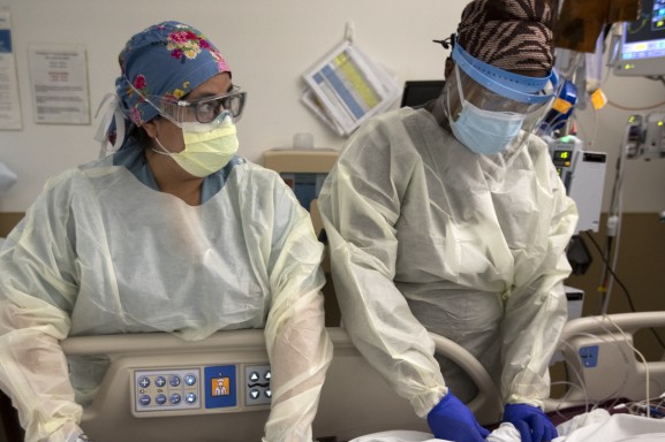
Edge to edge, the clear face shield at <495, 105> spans 0.2 metres.
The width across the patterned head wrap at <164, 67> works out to 0.2 metres.
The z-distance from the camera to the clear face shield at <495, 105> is 1.4 metres.
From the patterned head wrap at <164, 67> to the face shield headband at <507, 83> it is 0.7 metres.
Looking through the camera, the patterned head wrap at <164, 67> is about 1.3 metres away.
